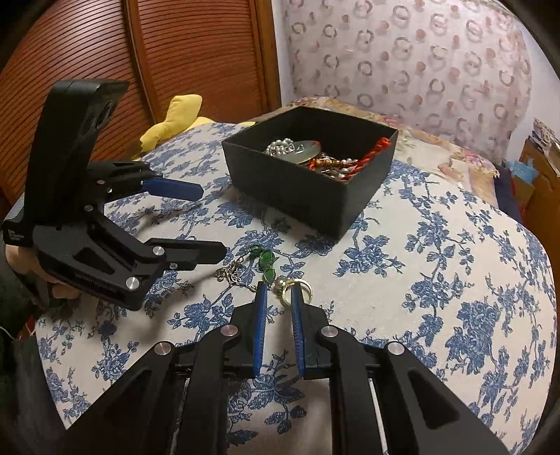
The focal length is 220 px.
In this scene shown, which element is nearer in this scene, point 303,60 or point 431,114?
point 431,114

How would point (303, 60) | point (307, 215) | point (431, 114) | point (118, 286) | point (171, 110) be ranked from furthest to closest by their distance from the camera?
point (303, 60), point (431, 114), point (171, 110), point (307, 215), point (118, 286)

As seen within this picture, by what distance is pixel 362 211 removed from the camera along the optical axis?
0.18 metres

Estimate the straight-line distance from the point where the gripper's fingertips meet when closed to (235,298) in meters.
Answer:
0.04

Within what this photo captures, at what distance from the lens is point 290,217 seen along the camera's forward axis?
7.39 inches

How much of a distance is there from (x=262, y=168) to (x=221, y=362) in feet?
0.47

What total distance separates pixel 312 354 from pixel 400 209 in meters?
0.17

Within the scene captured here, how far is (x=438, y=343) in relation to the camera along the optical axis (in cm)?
10.1

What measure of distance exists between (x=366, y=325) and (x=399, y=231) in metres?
0.09

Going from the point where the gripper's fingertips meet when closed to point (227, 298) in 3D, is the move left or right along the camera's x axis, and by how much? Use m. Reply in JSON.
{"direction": "left", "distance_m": 0.037}

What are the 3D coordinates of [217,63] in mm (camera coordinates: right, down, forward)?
(-302, -841, 770)

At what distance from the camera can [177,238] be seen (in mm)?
186

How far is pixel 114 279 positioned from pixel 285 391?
109 millimetres

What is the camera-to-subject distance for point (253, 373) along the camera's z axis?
65mm

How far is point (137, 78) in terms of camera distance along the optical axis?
1.764 ft

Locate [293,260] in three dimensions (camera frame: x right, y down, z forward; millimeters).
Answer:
(11, 18, 159)

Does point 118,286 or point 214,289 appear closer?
point 118,286

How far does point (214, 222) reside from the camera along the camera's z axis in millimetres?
195

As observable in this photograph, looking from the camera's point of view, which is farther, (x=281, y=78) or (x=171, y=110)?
(x=281, y=78)

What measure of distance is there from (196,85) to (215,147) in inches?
30.05

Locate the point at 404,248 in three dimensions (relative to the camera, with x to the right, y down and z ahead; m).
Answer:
(0.101, 0.010, 0.154)

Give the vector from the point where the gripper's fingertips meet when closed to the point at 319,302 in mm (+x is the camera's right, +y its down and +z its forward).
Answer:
(26, 7, 6)

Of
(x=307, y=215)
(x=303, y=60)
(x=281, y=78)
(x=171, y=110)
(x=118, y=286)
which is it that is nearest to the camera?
(x=118, y=286)

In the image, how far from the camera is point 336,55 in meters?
1.37

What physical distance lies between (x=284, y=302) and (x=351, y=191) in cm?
8.5

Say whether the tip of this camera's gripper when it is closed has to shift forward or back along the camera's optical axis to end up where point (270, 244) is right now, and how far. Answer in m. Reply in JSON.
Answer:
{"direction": "forward", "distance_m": 0.042}

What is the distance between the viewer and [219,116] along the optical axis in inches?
37.59
